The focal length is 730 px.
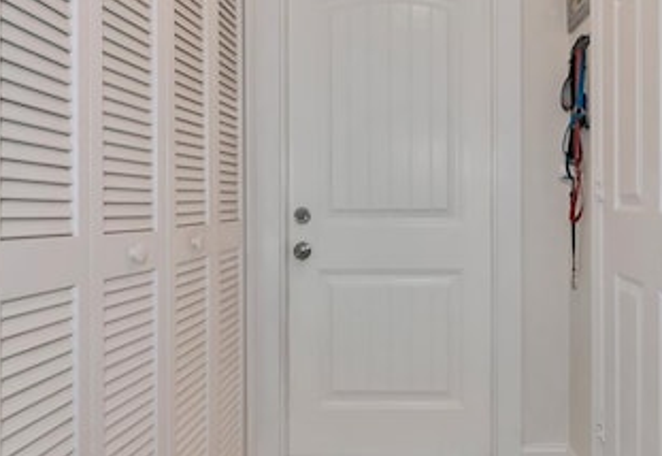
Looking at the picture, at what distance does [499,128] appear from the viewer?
258cm

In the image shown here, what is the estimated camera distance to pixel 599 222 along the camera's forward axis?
2.16 meters

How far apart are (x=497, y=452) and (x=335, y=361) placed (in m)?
0.66

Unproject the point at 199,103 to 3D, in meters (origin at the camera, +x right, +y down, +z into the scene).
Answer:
(-0.37, -0.36, 2.09)

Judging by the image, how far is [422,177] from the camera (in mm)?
2687

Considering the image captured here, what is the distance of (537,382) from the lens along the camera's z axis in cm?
266

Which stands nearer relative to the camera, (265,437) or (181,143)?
(181,143)

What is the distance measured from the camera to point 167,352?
186cm

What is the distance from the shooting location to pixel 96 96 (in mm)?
1417

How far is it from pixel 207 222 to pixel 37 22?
3.42ft

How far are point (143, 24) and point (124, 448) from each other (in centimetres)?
92

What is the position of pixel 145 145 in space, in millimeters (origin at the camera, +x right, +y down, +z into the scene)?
(-419, -191, 1694)

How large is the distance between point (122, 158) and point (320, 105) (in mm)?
1228

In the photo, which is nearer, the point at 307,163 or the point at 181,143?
the point at 181,143

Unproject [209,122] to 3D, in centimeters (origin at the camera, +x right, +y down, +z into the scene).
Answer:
(-36, -32, 217)

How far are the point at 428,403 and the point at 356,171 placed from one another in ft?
2.93

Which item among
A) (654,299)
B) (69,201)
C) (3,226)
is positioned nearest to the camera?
(3,226)

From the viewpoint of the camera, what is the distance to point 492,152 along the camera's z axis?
2.61 meters

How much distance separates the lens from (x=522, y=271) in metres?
2.61

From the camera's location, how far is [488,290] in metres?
2.71

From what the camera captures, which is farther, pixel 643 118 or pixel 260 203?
pixel 260 203

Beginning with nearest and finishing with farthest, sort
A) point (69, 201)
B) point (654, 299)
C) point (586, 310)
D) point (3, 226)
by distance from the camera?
point (3, 226), point (69, 201), point (654, 299), point (586, 310)

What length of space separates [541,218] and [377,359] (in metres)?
0.80
